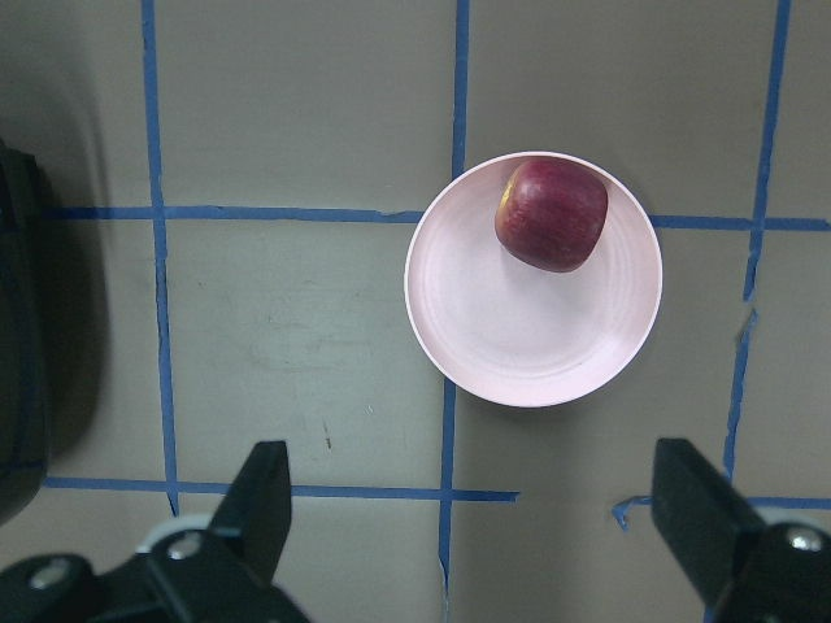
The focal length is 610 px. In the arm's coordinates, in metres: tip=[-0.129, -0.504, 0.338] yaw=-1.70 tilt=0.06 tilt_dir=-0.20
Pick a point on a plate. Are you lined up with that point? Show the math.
Plate: at (520, 325)
Where the gripper would land: (448, 295)
Gap right in the image ~ 0.058 m
Gap up in the image ~ -0.025 m
Image right, in the arm's axes = (cos(yaw), sin(yaw)) = (cos(-1.70), sin(-1.70)) = (-0.129, -0.992)
Image up, in the arm's axes = (-sin(yaw), cos(yaw)) = (0.992, -0.129)
Move = gap right * image right + gap up * image up = 0.058 * (-0.129, -0.992) + (-0.025) * (0.992, -0.129) = (-0.032, -0.054) m
Target = tip + move = (-0.129, -0.504) + (-0.032, -0.054) = (-0.161, -0.558) m
Length of the move = sqrt((-0.032)**2 + (-0.054)**2) = 0.063 m
Lined up (within 0.02 m)? 0.063 >= 0.02, so no
